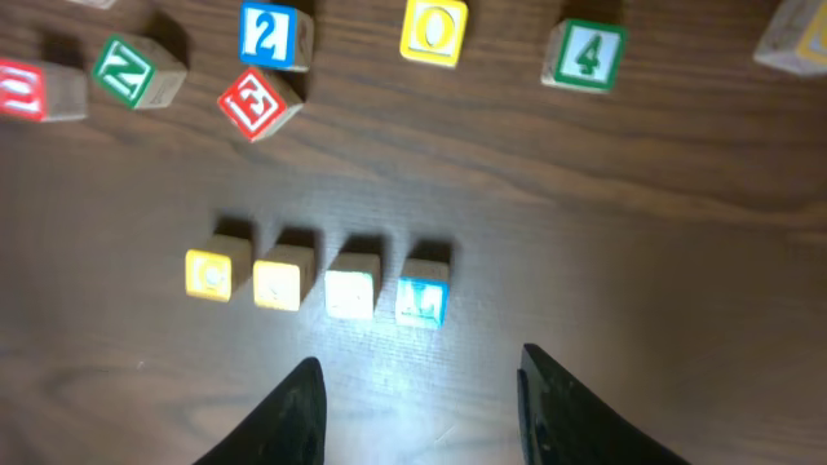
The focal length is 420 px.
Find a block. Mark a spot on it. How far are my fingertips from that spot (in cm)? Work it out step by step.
Where the fingertips would meet: at (408, 384), depth ≈ 9.5 cm
Block: at (437, 31), depth ≈ 20.9 cm
Ahead = object depth − fingertip depth = 20.9 − 9.5 = 11.4 cm
Right of the fingertips ≈ 1.4 cm
Down from the fingertips ≈ -13.4 cm
Straight-line distance = √(ahead² + right² + down²) = √(11.4² + 1.4² + (-13.4)²) = 17.6 cm
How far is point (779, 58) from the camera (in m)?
0.21
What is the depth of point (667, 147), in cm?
24.4
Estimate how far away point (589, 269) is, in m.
0.27
